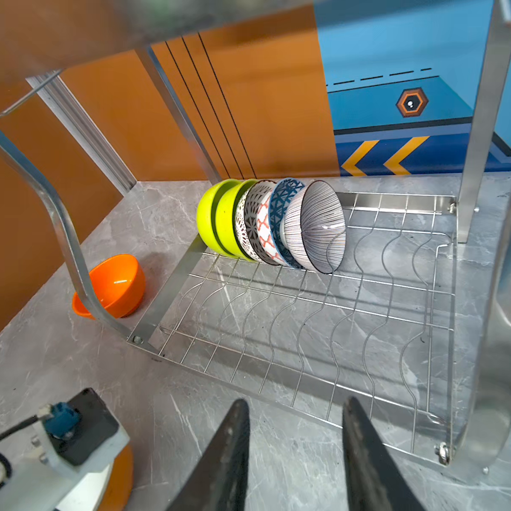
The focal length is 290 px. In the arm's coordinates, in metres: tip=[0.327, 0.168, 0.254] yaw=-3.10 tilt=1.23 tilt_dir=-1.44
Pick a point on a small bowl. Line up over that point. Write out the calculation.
Small bowl: pixel (314, 229)
Going straight down, the gripper lands at: (365, 495)
Error right in the picture: about -0.024 m
Error up in the picture: about 0.282 m
Picture right, in the arm's axes = (cos(yaw), sin(yaw)) = (cos(-3.10), sin(-3.10)) = (-0.999, -0.042)
Picture up, in the arm's axes = (-sin(yaw), cos(yaw)) = (0.042, -0.999)
Move = error right * picture right + error up * picture up = -0.024 * (-0.999, -0.042) + 0.282 * (0.042, -0.999) = (0.036, -0.281) m
Goal = tip + move = (0.327, 0.168) + (0.036, -0.281) = (0.363, -0.113) m
Distance to move = sqrt(0.036^2 + (-0.281)^2) = 0.283 m
Lined up before the move (within 0.02 m)? 0.283 >= 0.02, so no
